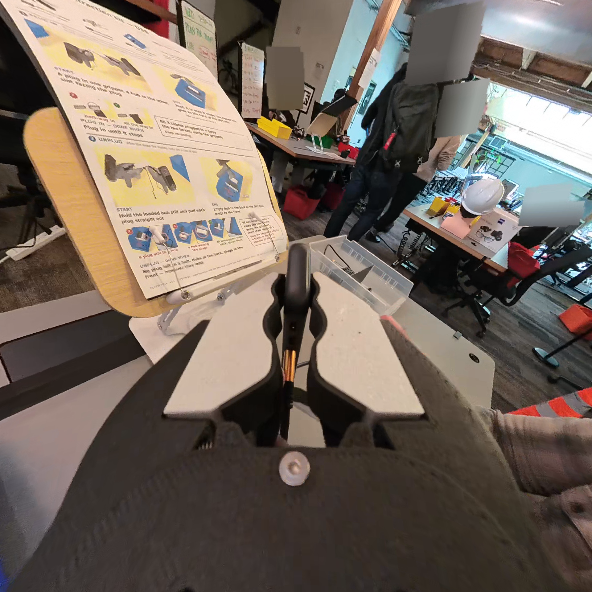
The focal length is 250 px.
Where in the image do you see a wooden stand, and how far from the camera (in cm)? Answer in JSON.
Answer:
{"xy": [64, 198], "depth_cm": 25.1}

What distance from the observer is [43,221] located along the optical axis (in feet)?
5.057

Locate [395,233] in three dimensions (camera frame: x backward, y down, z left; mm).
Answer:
(-3914, -989, -1572)

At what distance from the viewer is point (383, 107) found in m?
1.771

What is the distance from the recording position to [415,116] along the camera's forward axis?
63.88 inches

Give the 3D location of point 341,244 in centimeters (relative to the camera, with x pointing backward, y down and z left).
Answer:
(-88.0, -18.1, -16.2)

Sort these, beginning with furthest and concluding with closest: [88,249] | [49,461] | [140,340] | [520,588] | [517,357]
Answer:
[517,357] → [140,340] → [49,461] → [88,249] → [520,588]

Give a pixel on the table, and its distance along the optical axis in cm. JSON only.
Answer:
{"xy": [442, 346], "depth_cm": 75.5}

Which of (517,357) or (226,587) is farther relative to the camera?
(517,357)

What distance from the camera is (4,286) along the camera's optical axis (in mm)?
1168

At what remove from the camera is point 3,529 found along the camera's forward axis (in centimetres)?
24.9

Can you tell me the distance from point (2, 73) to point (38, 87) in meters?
0.120

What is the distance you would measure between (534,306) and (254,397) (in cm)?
504.0

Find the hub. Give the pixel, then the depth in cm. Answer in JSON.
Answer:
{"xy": [297, 281], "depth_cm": 11.2}

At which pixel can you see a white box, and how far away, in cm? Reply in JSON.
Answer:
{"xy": [490, 227], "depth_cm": 177.2}

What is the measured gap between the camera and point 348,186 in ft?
7.115

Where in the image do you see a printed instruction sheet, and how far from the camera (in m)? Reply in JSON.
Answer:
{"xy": [166, 154], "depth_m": 0.334}

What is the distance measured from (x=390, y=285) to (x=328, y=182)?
123.65 inches

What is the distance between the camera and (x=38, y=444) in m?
0.302

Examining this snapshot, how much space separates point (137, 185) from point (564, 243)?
7103 mm

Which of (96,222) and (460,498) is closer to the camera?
(460,498)

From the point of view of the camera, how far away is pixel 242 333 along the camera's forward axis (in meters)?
0.087
